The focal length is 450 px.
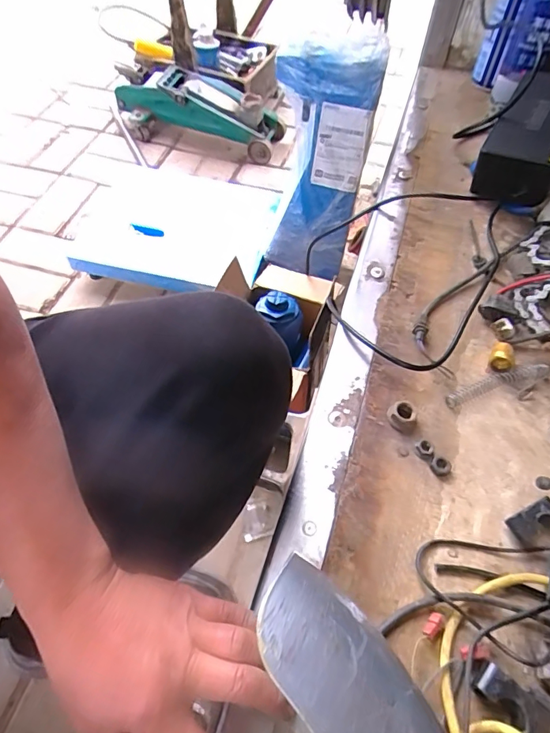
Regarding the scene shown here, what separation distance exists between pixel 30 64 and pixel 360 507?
1572 mm

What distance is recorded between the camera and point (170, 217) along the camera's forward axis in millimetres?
938

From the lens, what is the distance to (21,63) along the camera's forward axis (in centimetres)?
131.4

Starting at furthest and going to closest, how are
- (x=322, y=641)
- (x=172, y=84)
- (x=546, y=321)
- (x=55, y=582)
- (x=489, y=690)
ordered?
(x=172, y=84) → (x=546, y=321) → (x=489, y=690) → (x=55, y=582) → (x=322, y=641)

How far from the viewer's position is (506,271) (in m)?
0.522

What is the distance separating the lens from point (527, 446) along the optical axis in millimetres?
408

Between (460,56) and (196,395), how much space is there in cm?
81.1

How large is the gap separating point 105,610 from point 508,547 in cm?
29.8

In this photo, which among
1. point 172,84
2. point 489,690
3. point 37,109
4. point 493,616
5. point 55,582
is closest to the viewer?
point 55,582

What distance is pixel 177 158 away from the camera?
3.741 feet

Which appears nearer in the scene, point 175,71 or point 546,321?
point 546,321

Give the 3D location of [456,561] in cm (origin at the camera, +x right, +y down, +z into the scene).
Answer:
(13.9, 14.9, 34.6)

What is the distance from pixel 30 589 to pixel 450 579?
0.937ft

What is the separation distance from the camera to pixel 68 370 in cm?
31.9

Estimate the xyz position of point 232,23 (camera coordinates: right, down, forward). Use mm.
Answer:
(-118, -945, 1249)

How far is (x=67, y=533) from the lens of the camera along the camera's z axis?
0.905 ft

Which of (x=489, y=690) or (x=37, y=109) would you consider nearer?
(x=489, y=690)

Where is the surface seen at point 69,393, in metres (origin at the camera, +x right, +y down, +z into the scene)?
(-0.142, 0.018, 0.313)

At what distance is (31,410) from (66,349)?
0.064 m

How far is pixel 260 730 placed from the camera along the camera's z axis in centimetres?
28.8

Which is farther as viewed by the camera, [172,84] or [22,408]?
[172,84]

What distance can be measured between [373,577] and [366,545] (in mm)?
23

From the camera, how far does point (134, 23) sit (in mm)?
1222
